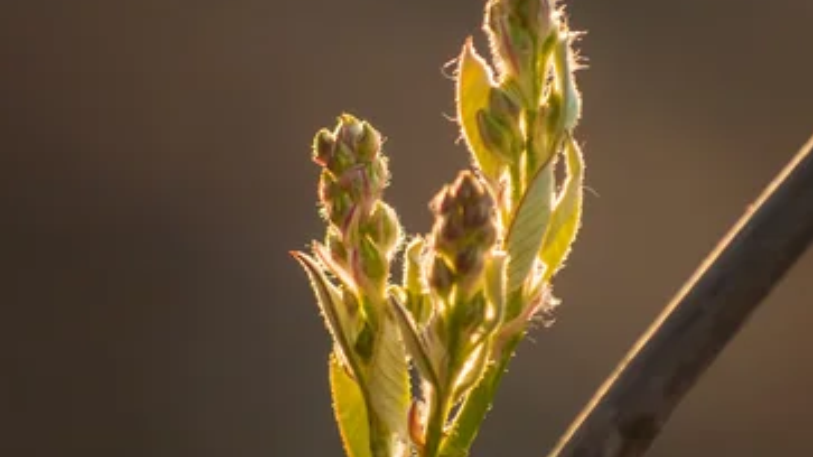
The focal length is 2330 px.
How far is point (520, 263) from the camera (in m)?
0.196
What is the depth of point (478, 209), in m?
0.183
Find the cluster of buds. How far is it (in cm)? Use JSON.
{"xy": [359, 321], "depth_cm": 19.9}
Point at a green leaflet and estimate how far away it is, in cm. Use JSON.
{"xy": [390, 377], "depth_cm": 19.9}
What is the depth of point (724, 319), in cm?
16.9
